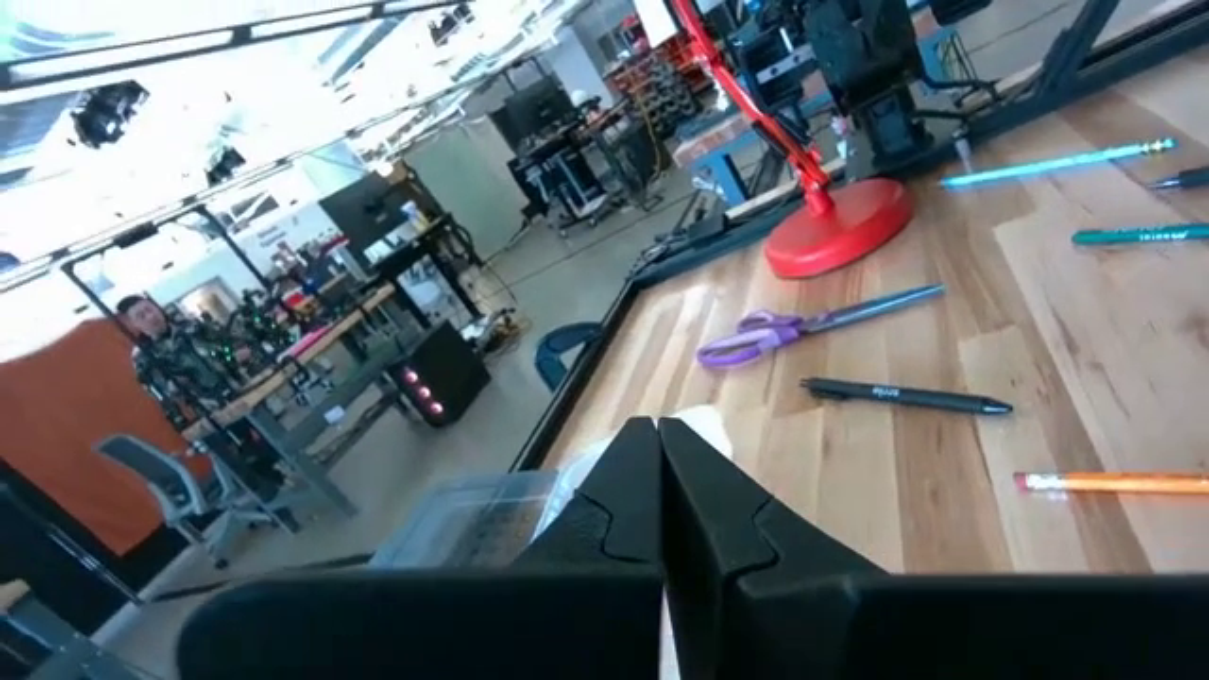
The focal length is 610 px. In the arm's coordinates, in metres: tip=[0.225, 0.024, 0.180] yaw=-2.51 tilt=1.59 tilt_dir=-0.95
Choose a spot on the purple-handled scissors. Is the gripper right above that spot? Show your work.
Purple-handled scissors: at (769, 329)
Where the gripper would land: below the image
Gap right in the image ≈ 0.056 m
Gap up in the image ≈ 0.406 m
Image right, in the arm's axes = (cos(yaw), sin(yaw)) = (cos(-2.51), sin(-2.51)) = (-0.807, -0.590)
Image up, in the arm's axes = (-sin(yaw), cos(yaw)) = (0.590, -0.807)
Move = gap right × image right + gap up × image up = 0.056 × (-0.807, -0.590) + 0.406 × (0.590, -0.807) = (0.194, -0.361) m
Goal = tip + move = (0.225, 0.024) + (0.194, -0.361) = (0.419, -0.337) m
Distance to move = √(0.194² + (-0.361)²) = 0.410 m
Lined up (within 0.02 m)? 0.410 ≥ 0.02, so no
